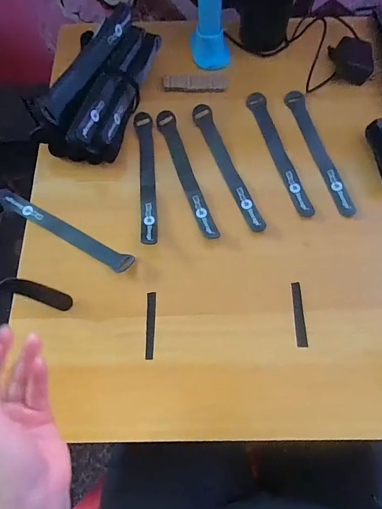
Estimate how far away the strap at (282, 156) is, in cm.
46.4
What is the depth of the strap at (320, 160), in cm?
46.5
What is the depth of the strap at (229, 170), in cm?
45.6
